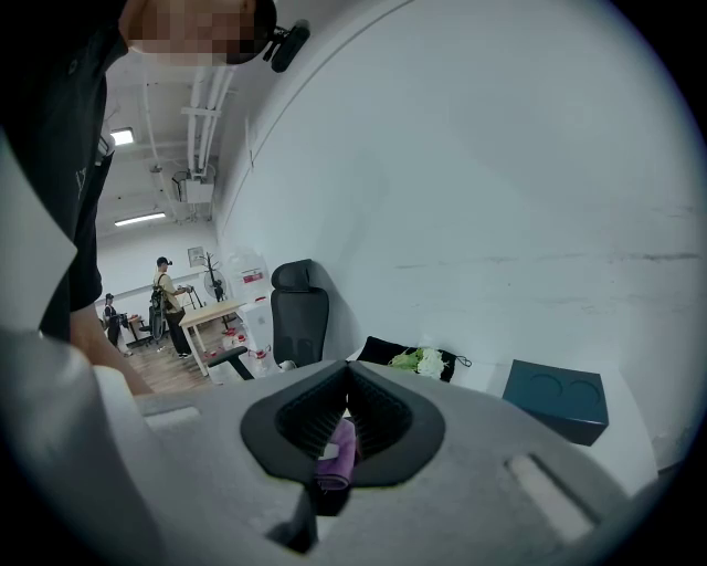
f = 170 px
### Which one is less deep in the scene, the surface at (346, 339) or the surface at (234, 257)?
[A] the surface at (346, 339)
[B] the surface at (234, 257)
A

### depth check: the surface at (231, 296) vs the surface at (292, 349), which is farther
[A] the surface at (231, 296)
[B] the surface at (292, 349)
A

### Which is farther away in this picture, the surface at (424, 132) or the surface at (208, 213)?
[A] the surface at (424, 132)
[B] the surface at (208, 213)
B

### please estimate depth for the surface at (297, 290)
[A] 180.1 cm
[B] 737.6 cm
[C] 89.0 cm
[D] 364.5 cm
C

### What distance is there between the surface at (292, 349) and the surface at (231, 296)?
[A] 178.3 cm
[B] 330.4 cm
B

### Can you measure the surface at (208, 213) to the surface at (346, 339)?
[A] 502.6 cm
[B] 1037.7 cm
A

